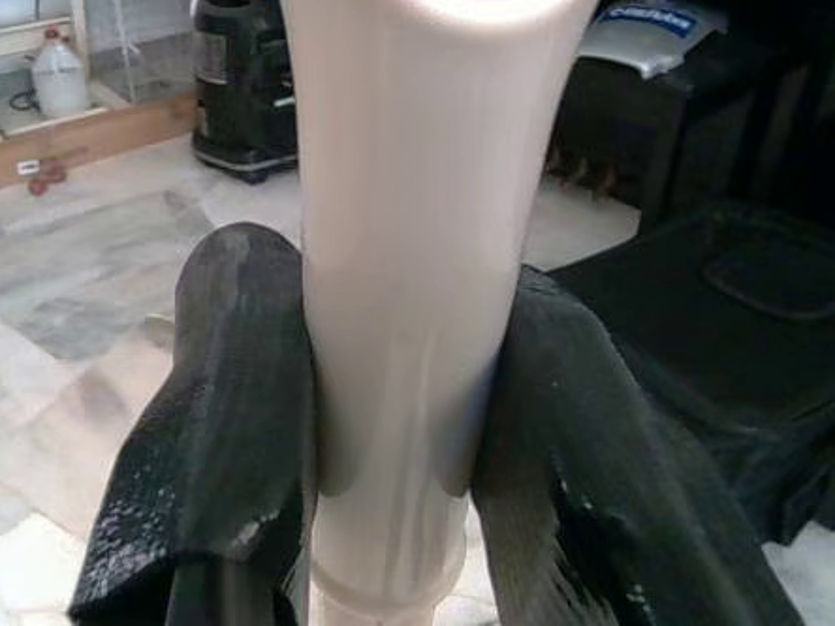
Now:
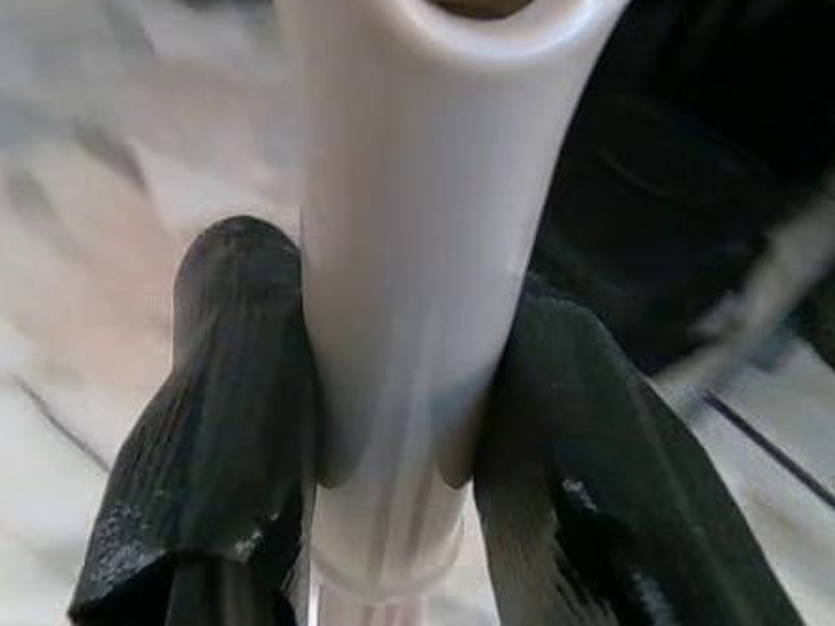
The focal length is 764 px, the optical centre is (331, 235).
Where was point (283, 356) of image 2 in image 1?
on the gripper
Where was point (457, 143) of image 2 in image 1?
moved
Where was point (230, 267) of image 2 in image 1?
on the gripper
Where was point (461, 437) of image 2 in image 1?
on the gripper
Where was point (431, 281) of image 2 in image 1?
moved
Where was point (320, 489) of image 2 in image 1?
moved
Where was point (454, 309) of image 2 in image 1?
moved
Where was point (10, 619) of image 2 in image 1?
out of view
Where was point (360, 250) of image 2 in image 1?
moved
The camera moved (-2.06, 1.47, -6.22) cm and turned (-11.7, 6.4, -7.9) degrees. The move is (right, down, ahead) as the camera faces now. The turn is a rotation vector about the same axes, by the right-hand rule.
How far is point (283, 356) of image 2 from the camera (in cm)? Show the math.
Same point in image 1: it moves with the camera, so can't triangulate
Depth ~ 7.3 cm
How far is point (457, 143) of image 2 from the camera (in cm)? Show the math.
Same point in image 1: it moved, so can't triangulate
Depth ~ 5.9 cm
